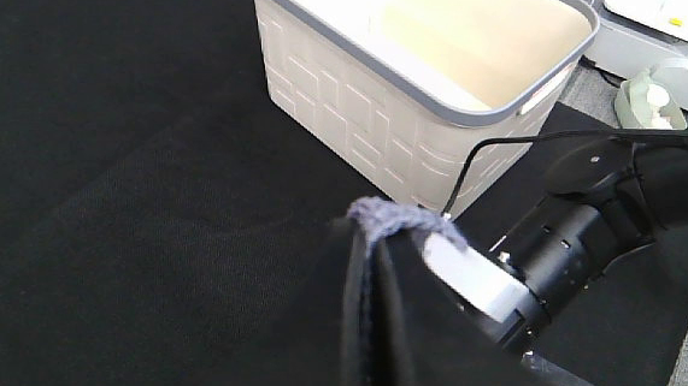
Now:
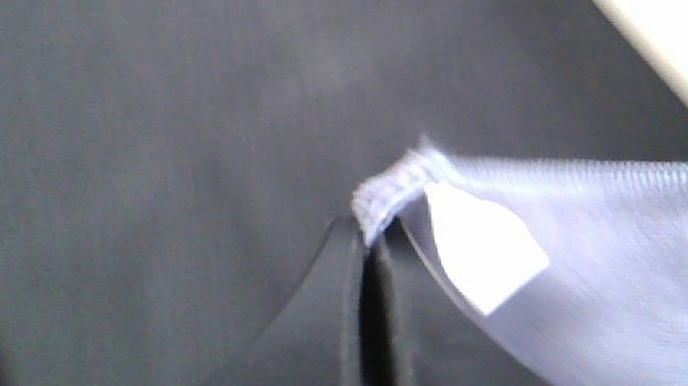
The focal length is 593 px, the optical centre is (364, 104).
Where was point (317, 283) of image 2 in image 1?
on the gripper
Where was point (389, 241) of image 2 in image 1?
on the gripper
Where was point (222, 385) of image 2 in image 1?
on the gripper
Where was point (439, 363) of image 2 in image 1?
on the gripper
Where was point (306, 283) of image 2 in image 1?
on the gripper
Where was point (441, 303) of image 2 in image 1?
on the gripper
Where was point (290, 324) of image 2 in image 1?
on the gripper
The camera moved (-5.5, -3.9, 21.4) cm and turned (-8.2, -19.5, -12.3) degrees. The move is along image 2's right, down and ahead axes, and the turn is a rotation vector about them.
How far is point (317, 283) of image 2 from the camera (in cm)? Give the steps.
Same point in image 1: it moves with the camera, so can't triangulate
Estimated depth ≈ 9.0 cm
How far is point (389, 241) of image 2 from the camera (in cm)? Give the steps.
Same point in image 1: it moves with the camera, so can't triangulate
Estimated depth ≈ 10.4 cm
